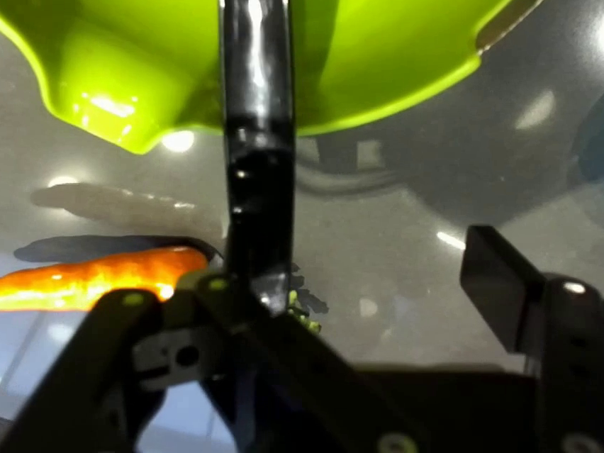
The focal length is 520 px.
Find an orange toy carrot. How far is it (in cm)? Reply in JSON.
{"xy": [64, 287], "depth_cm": 28.0}
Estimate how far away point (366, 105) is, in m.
0.151
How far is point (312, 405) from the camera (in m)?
0.077
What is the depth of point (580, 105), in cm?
23.9
